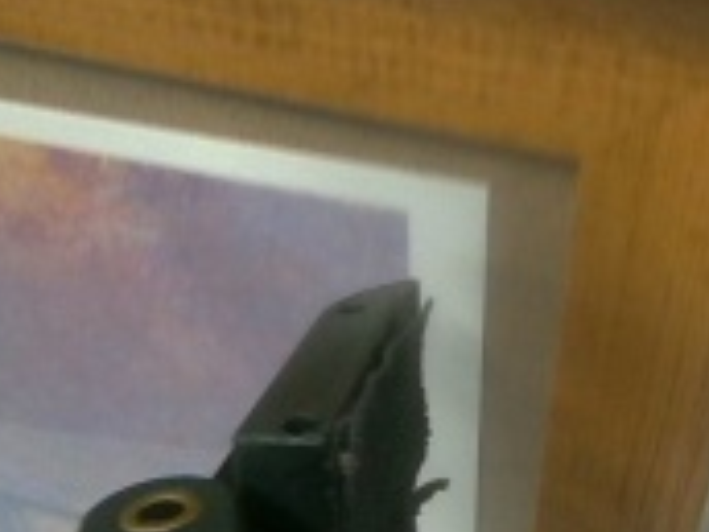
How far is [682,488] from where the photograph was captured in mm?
87

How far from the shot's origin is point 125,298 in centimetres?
13.1

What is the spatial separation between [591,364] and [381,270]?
2.5cm

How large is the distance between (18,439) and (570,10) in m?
0.139

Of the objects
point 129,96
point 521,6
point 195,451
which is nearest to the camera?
point 521,6

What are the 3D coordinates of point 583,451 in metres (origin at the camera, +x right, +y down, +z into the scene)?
(0.024, 0.020, 0.093)

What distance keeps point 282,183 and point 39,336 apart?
0.076 m

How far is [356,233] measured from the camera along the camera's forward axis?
9.8 centimetres

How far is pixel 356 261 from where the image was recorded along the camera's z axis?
100 millimetres

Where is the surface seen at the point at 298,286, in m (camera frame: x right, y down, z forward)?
(-0.006, 0.003, 0.111)

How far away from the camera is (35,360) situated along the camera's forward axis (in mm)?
157

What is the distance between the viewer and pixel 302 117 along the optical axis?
0.092m

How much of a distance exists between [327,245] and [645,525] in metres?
0.046

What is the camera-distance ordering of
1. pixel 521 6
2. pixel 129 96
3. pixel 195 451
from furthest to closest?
pixel 195 451, pixel 129 96, pixel 521 6

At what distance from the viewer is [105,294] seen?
134mm

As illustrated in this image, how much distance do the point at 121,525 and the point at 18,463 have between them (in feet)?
0.391

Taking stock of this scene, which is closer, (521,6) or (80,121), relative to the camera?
(521,6)

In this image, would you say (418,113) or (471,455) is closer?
(418,113)

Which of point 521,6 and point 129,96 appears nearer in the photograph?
point 521,6

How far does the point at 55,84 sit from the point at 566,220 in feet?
0.188

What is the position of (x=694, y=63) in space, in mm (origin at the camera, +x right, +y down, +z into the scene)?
(27, -17, 70)

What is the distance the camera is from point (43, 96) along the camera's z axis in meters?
0.107

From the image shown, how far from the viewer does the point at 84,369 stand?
15.0 cm
